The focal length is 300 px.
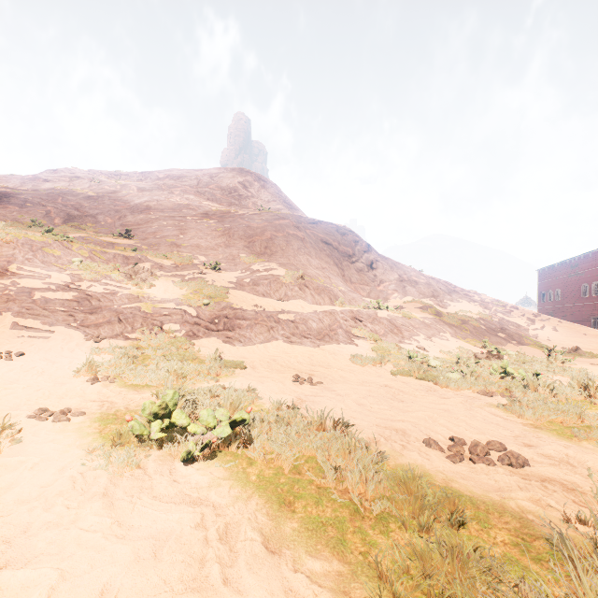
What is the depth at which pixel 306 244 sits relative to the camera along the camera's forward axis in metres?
21.2

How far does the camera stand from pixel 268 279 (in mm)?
13789

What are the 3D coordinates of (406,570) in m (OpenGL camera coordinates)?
(0.55, -1.38, -1.52)

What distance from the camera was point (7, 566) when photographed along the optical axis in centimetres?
145

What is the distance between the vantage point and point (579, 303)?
3734cm

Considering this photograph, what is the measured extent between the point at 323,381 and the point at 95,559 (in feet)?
15.5

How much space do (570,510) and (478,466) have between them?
67 cm

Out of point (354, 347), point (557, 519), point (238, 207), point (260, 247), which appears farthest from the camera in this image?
point (238, 207)

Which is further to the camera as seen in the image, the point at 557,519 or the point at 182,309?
the point at 182,309

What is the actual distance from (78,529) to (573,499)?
11.2ft

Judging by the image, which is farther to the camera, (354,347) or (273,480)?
(354,347)

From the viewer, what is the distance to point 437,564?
1575mm

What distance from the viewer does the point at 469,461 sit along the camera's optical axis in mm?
2836

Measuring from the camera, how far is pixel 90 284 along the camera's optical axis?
31.0ft

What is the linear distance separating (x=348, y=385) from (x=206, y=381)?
2.65m

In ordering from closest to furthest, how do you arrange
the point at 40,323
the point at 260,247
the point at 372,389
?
the point at 372,389 → the point at 40,323 → the point at 260,247

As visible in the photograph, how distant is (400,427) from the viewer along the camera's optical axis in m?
3.70

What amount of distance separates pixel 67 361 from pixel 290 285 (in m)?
9.34

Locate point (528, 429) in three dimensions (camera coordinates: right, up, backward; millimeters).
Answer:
(2935, -1668, -3826)

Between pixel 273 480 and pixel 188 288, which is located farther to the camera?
pixel 188 288

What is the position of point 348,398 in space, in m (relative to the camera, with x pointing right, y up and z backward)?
(0.81, -1.61, -4.82)

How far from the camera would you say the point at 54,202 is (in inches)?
828

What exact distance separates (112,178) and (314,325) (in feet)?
109
